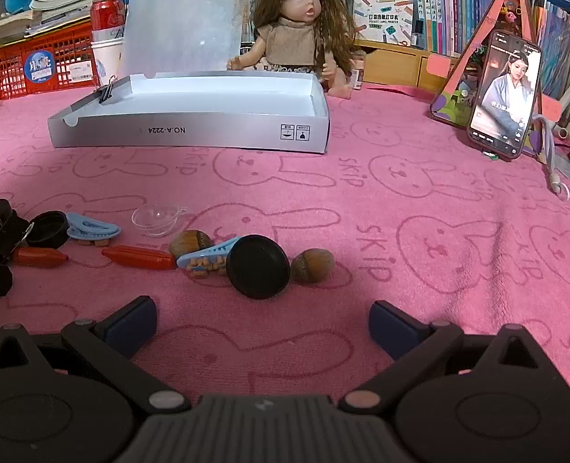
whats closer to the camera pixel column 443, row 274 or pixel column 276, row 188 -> Pixel column 443, row 274.
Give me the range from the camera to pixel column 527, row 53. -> 30.8 cm.
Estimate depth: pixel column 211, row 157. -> 28.9 cm.
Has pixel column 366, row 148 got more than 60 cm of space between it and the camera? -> No.
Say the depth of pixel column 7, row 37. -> 49.0 cm.
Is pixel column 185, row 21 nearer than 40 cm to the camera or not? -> No.
